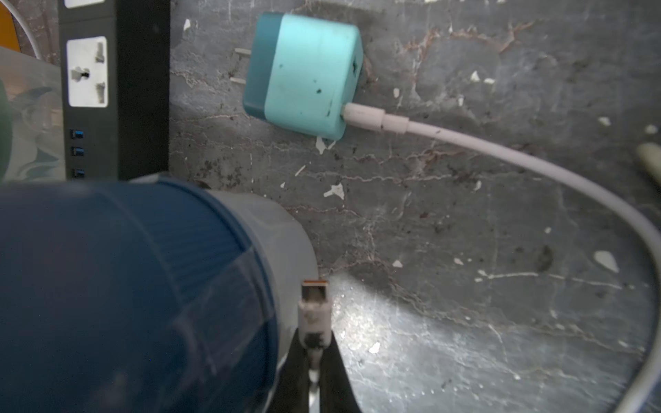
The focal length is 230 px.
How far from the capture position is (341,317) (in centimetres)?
12.7

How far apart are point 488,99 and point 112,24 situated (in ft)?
0.614

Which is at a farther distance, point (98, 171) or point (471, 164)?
point (98, 171)

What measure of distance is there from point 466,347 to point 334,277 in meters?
0.068

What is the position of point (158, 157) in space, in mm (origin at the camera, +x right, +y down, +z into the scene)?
(-105, -30, 152)

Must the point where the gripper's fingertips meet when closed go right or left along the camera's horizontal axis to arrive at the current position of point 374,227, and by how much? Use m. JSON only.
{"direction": "right", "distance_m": 0.028}

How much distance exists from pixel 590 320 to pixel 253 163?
6.58 inches

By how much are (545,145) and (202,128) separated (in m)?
0.172

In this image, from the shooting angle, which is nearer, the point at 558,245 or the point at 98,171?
the point at 558,245

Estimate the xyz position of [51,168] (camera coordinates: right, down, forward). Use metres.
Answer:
(-0.189, -0.026, 0.163)

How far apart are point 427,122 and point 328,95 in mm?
47

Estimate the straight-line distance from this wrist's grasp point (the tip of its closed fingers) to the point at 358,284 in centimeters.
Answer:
3.6

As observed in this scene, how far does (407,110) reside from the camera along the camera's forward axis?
4.20 inches

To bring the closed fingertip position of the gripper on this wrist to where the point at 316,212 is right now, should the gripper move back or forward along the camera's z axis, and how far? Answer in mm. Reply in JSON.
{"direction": "forward", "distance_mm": 30}

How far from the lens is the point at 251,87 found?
0.336 ft

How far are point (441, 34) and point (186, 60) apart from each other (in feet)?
0.467

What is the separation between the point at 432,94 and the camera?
0.103 m

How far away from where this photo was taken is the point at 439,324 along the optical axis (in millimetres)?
111

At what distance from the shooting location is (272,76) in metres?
0.098

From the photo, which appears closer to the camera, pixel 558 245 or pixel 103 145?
pixel 558 245

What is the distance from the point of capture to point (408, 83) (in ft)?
0.346

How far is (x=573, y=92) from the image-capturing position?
0.289 ft

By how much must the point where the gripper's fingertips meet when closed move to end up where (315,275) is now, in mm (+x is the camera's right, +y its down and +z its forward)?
(-2, -17, 28)

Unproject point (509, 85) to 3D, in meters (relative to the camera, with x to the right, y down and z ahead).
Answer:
(0.078, -0.046, 0.094)

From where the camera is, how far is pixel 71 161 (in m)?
0.142
